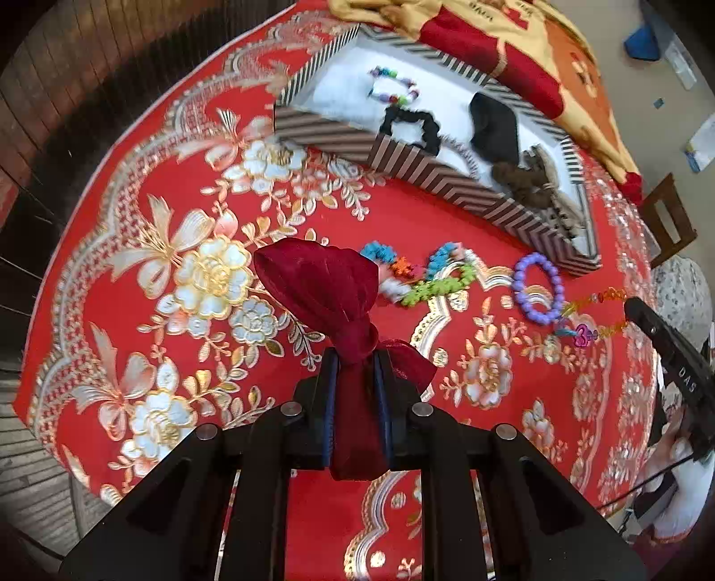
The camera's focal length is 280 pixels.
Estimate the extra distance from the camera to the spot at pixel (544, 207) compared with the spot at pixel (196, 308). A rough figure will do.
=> 7 centimeters
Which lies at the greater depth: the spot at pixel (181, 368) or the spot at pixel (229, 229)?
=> The spot at pixel (229, 229)
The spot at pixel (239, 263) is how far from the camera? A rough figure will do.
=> 16 centimeters
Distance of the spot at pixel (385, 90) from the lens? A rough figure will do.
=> 23 centimeters
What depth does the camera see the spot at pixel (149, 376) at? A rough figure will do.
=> 13 centimeters
